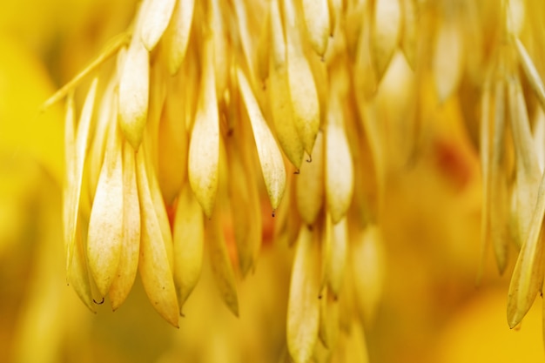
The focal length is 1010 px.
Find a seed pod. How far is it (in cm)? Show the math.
Pixel: (76, 165)
Edge pixels: (67, 270), (95, 78)
Apparent size = √((95 − 67)² + (270 − 78)²) = 194 px
Physical size ≈ 3.5 cm
Distance = focal length × physical size / apparent size = 1010 × 3.5 / 194 = 18.2 cm
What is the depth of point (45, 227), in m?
0.24
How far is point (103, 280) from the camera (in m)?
0.17
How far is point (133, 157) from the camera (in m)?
0.18
